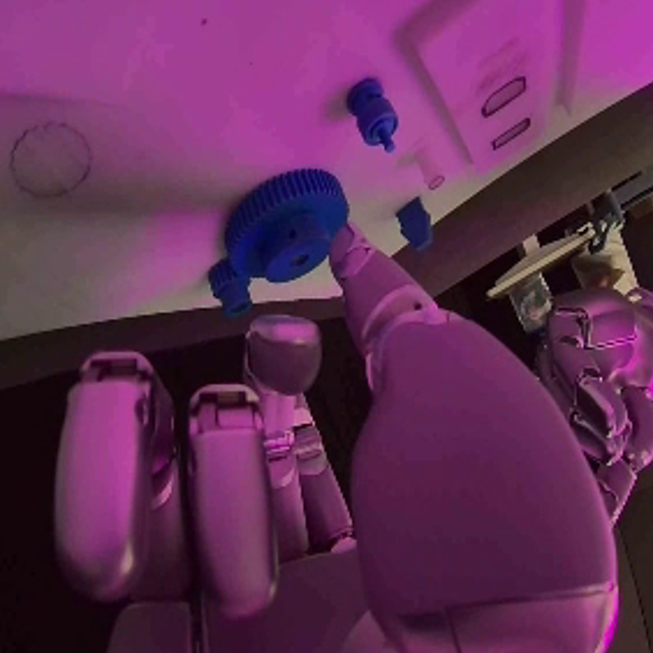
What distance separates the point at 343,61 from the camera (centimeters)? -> Roughly 8.7 centimeters.
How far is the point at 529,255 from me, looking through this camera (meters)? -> Roughly 1.277 meters.
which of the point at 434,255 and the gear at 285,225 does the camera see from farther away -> The point at 434,255.
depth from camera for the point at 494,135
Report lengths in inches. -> Roughly 5.6 inches.
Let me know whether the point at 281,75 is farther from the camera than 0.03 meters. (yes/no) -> Yes.
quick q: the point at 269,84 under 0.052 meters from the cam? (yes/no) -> No.
